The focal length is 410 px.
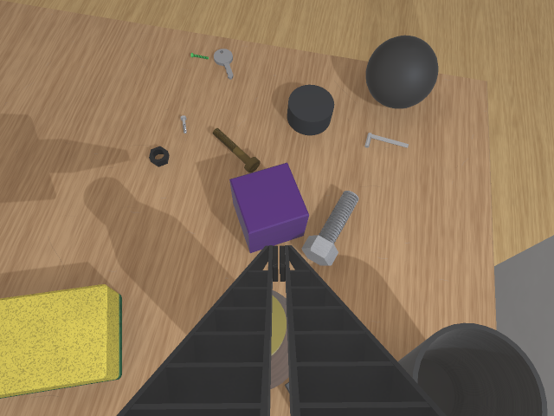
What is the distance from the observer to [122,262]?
34.7 centimetres

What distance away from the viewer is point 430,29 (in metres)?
1.34

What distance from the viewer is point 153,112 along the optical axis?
1.349 feet

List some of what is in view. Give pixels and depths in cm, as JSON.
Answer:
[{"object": "cube", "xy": [269, 206], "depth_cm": 31.9}, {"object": "sponge", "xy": [60, 340], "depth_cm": 28.5}, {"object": "hex key", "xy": [384, 139], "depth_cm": 40.4}, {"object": "nut", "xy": [157, 152], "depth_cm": 38.8}, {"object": "cup", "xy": [476, 373], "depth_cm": 28.4}, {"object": "cylinder", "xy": [310, 109], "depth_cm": 39.2}]

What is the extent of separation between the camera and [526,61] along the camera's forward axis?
1299mm

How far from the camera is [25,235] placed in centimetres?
35.4

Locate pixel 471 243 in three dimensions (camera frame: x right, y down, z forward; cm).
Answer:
(17.5, 3.2, 36.6)

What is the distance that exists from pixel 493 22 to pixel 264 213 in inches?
56.20

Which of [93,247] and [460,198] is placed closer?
[93,247]

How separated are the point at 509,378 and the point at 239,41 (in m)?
0.40

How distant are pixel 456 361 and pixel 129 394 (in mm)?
245

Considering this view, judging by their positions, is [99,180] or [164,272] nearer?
[164,272]

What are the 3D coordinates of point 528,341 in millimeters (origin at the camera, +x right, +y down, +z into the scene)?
(483, 255, 780)

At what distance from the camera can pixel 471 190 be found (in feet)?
1.27

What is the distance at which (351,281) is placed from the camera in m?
0.35

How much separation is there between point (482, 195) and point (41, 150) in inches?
16.65

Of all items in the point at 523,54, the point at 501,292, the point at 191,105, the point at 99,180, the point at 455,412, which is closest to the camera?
the point at 455,412

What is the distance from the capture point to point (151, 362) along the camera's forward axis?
1.036 feet
